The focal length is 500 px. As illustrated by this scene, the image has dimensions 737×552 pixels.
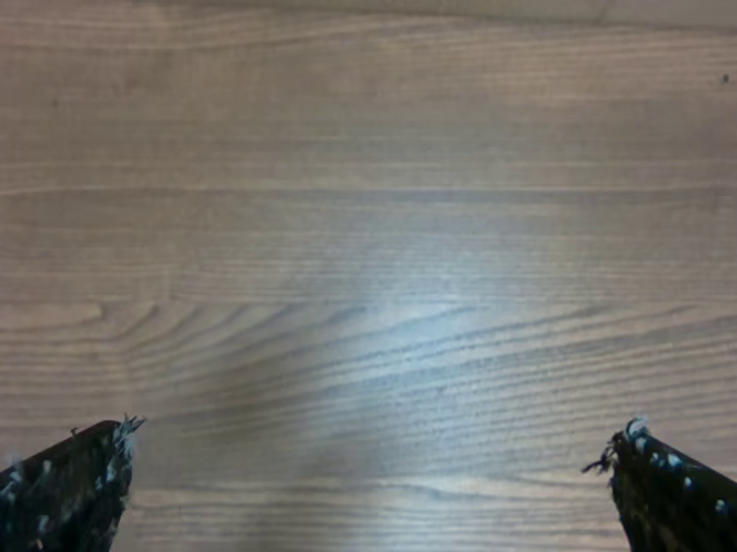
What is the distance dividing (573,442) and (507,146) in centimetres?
23.3

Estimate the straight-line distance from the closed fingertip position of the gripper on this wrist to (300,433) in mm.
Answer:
262

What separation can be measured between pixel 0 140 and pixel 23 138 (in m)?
0.02

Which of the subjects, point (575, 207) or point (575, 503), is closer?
point (575, 503)

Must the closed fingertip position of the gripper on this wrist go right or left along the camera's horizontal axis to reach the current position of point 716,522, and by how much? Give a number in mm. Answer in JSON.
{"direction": "right", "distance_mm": 47}

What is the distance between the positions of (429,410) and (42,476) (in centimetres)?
30.1

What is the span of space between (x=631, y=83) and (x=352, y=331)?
32.5 cm

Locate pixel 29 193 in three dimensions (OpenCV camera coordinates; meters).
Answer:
(-0.250, -0.061, 0.371)

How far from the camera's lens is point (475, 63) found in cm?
42.1

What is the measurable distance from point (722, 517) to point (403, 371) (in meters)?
0.29

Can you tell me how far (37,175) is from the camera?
37.4 cm

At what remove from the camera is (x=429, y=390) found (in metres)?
0.35

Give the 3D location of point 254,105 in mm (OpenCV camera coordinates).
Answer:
(-91, -136, 399)

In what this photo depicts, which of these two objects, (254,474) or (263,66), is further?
(263,66)

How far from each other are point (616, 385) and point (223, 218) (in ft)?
1.04

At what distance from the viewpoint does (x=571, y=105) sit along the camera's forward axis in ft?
1.37

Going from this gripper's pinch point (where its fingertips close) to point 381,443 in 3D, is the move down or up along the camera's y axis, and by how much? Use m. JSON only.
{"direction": "down", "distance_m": 0.082}

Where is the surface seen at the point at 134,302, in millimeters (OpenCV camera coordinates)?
(-166, 19, 357)

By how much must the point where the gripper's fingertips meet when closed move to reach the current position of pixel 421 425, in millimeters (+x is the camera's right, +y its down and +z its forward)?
(36, 71, 253)

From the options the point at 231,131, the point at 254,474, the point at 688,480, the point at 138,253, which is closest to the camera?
the point at 688,480

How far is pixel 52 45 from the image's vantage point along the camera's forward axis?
40.1 cm

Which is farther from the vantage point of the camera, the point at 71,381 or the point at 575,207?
the point at 575,207

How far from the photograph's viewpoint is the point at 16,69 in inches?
15.50

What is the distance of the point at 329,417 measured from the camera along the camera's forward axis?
1.135ft

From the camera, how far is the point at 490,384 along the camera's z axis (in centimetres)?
35.8

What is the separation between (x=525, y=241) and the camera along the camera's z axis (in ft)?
1.26

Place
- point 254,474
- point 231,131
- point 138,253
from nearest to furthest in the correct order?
point 254,474
point 138,253
point 231,131
